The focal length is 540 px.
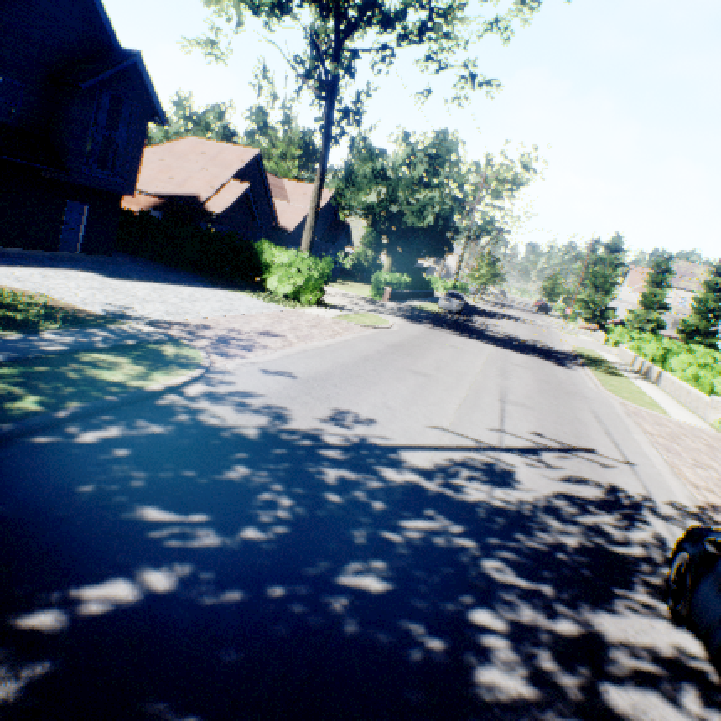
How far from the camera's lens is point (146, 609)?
435cm

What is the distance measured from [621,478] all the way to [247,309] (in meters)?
13.3

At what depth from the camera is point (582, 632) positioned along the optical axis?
18.9 feet

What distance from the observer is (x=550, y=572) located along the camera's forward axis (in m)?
6.74

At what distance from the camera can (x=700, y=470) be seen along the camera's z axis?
13200mm

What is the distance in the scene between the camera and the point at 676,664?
570 centimetres

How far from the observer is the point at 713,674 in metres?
5.72

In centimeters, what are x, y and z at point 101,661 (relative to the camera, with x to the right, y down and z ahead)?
(-178, 203, 379)

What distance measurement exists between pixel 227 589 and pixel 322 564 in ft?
3.57

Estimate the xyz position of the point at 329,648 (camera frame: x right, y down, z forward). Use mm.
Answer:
(-267, 2266, 4540)

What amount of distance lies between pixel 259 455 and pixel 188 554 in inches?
101

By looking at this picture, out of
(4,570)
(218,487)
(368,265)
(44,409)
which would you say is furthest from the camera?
(368,265)

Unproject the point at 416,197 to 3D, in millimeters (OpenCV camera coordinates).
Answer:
(4424, -13248, 42335)

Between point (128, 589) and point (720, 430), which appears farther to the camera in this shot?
point (720, 430)

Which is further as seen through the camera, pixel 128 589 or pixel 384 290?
pixel 384 290

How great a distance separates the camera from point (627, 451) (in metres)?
13.3

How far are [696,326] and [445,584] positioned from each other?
2734 inches

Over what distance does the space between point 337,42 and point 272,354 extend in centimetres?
1581

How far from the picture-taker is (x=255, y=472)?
7.14m

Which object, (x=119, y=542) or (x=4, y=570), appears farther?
(x=119, y=542)

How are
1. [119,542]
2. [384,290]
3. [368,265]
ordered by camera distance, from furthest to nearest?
[368,265], [384,290], [119,542]

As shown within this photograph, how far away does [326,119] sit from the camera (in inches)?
930

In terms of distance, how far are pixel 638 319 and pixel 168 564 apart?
227ft
